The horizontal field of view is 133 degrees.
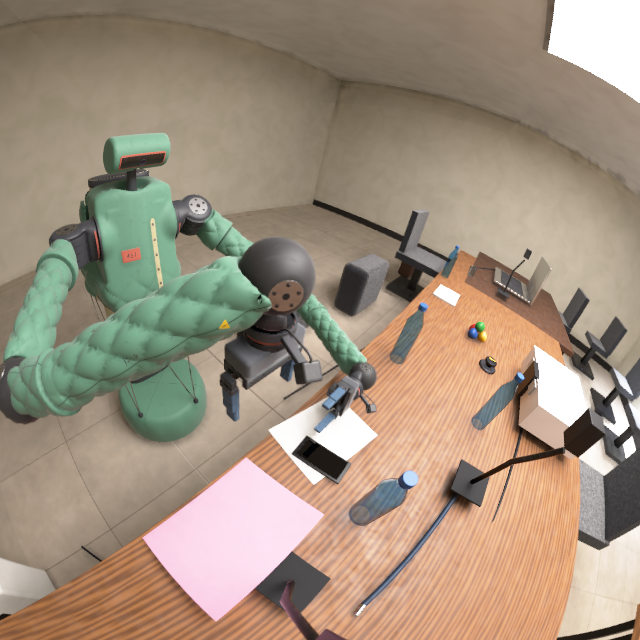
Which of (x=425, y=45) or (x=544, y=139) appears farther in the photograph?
(x=544, y=139)

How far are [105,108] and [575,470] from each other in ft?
15.828

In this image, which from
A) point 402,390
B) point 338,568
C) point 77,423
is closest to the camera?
point 338,568

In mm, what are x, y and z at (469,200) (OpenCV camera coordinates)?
(2603, -2081, 4013)

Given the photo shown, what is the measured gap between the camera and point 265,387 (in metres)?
1.750

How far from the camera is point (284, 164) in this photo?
15.265 ft

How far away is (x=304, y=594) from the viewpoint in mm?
358

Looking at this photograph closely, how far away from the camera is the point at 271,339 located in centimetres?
31.2

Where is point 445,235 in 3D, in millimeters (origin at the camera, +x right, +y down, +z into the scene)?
(2299, -1548, 4543)

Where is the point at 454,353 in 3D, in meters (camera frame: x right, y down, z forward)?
(0.644, 0.160, 1.209)

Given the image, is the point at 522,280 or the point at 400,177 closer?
the point at 522,280

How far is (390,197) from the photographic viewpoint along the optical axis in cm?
487.9

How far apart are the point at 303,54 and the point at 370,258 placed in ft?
12.445

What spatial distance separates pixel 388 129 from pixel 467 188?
73.59 inches

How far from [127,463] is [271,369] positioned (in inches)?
54.63

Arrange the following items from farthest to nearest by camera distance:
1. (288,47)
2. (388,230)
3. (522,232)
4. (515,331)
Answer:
(388,230)
(522,232)
(288,47)
(515,331)

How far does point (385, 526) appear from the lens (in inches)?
21.63

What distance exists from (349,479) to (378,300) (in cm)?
249.7

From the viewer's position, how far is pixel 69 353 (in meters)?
0.228

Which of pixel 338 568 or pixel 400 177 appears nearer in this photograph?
pixel 338 568

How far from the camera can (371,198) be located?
5.119m

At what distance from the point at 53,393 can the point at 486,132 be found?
5.455 metres

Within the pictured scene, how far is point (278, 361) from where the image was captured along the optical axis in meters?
0.363
